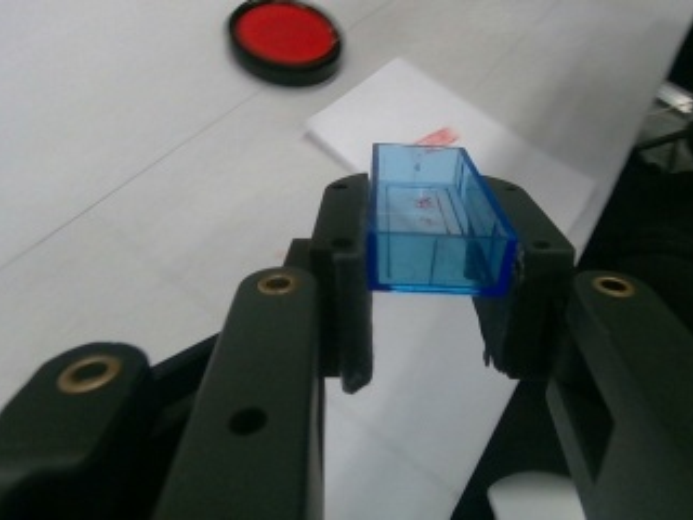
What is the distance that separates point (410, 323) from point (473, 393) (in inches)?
1.61

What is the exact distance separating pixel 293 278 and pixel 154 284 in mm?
143

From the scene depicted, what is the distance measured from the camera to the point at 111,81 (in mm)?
259

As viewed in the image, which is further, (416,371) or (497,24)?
(497,24)

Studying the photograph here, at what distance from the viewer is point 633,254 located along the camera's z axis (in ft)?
0.841

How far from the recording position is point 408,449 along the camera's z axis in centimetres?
18.5

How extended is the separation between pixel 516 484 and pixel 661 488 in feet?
0.603

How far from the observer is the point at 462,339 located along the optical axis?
21.3 centimetres

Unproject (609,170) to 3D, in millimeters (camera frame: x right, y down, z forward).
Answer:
(168, -58, 286)

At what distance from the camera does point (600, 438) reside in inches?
2.71

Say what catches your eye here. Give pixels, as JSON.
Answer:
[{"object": "cap", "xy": [432, 222]}]

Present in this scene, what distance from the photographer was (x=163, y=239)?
0.710ft

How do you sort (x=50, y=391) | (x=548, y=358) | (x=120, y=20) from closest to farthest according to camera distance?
(x=50, y=391), (x=548, y=358), (x=120, y=20)

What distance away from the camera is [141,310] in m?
0.199

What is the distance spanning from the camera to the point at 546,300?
8.3 cm

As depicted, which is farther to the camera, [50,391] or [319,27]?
[319,27]

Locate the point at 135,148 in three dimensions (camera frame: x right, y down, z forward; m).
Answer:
(-0.103, -0.055, 0.239)

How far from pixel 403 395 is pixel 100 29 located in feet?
0.857
